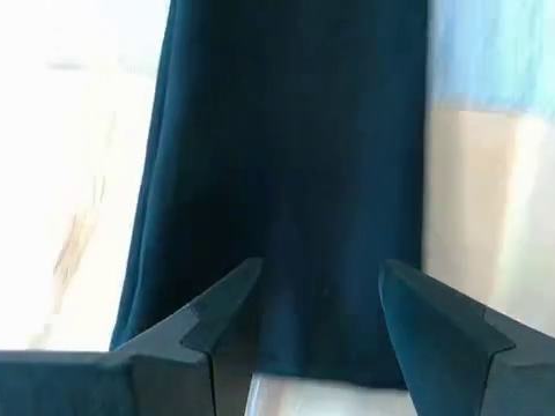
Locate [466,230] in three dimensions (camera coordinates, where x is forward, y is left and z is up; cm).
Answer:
(15.2, -7.8, -0.9)

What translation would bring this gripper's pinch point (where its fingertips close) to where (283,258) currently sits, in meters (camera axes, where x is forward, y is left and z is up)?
(0.038, 0.010, 0.000)

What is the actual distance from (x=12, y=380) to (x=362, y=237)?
128mm

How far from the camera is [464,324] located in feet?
0.218

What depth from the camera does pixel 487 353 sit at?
58 millimetres

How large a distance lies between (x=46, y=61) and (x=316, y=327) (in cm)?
17.6

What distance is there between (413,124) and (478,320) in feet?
0.347

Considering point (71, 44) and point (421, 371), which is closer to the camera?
point (421, 371)

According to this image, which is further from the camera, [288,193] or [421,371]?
[288,193]

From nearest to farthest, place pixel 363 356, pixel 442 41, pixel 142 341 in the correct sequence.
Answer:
pixel 142 341 < pixel 363 356 < pixel 442 41

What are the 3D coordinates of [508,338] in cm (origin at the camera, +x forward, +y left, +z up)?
(6.1, -3.9, -2.2)

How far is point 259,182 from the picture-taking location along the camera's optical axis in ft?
0.492

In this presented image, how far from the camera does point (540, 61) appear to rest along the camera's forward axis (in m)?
0.163

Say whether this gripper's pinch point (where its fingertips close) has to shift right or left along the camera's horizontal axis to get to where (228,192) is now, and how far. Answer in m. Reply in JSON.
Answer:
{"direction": "left", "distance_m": 0.032}

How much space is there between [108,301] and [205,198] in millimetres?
62

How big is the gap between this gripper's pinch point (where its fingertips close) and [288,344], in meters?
0.049

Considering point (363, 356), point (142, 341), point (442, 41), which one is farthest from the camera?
point (442, 41)

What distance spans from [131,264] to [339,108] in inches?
4.14

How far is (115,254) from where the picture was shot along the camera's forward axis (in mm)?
162

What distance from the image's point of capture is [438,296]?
0.079 m

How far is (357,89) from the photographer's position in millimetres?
156

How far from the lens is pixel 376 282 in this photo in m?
0.146

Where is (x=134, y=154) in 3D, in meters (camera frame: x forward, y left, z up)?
(0.170, 0.064, 0.024)

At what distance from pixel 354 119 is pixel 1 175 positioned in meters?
0.160

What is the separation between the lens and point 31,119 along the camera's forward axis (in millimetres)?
177

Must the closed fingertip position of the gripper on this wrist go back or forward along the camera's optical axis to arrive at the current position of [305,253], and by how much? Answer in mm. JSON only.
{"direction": "forward", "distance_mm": 38}

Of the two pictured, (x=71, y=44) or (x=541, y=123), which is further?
(x=71, y=44)
